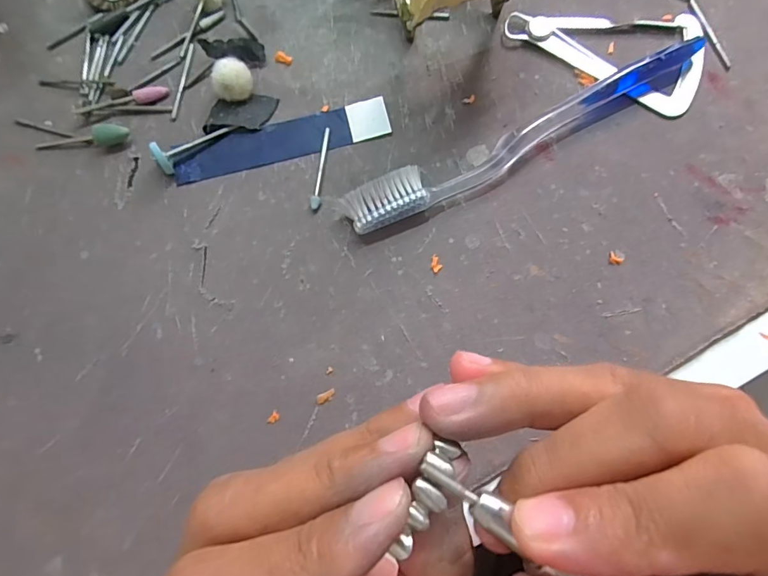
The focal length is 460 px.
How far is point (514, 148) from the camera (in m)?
0.204
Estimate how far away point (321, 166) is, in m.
0.211
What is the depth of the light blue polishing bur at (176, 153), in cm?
21.2
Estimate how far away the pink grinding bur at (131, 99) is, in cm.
22.3
